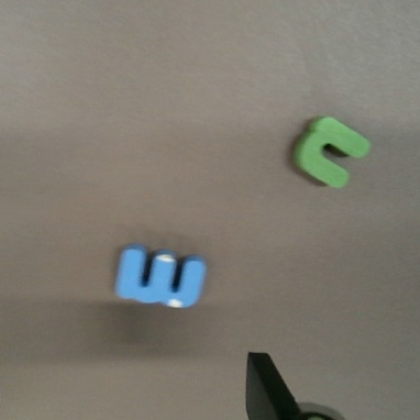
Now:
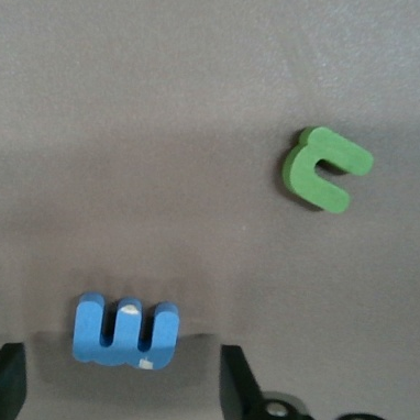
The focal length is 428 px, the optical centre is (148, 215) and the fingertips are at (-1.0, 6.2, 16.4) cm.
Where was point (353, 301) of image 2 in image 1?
[348, 262]
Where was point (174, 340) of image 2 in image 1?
[199, 285]
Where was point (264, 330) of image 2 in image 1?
[275, 281]
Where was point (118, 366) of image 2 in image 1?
[152, 303]
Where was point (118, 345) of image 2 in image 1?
[153, 287]
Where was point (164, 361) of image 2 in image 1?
[191, 301]
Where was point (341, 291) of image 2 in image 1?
[340, 254]
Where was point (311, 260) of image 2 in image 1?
[315, 226]
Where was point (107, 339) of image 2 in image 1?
[144, 281]
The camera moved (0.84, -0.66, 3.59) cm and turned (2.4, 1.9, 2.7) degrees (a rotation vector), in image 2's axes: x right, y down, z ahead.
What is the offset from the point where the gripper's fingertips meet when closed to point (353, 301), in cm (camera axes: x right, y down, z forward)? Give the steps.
Same point in image 1: (348, 262)
Lens distortion: small
With the camera's turn undone = (348, 262) rotated by (-2.4, -1.9, -2.7) degrees = (334, 270)
Disparity in y = 270 - 301 = -31 px
Pixels from centre = 270 - 215 = 55 px
Depth = (focal length * move down - pixels from centre * move ahead) / disparity = (428 * (-0.66) - 55 * 3.59) / (-31) = (-282.48 - 197.45) / (-31) = -479.93 / (-31) = 15.5 cm
Right of the camera = (x - centre x) * depth / focal length = (353 - 148) * 15.5 / 428 = 7.4 cm
Down from the camera = (y - centre y) * depth / focal length = (301 - 215) * 15.5 / 428 = 3.1 cm
Offset = (right, down, depth) - fingertips = (7.4, 3.1, 15.5) - (-1.0, 6.2, 16.4) = (8.4, -3.1, -0.9) cm
Is that point where the fingertips would close? no
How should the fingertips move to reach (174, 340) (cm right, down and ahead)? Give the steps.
Same point in image 1: (199, 285)
Lens distortion: small
With the camera's turn undone = (199, 285) rotated by (-2.4, -1.9, -2.7) degrees = (189, 301)
Disparity in y = 301 - 340 = -39 px
Pixels from centre = 301 - 215 = 86 px
Depth = (focal length * move down - pixels from centre * move ahead) / disparity = (428 * (-0.66) - 86 * 3.59) / (-39) = (-282.48 - 308.74) / (-39) = -591.22 / (-39) = 15.2 cm
Right of the camera = (x - centre x) * depth / focal length = (174 - 148) * 15.2 / 428 = 0.9 cm
Down from the camera = (y - centre y) * depth / focal length = (340 - 215) * 15.2 / 428 = 4.4 cm
Offset = (right, down, depth) - fingertips = (0.9, 4.4, 15.2) - (-1.0, 6.2, 16.4) = (1.9, -1.8, -1.2) cm
Is that point where the fingertips would close? no
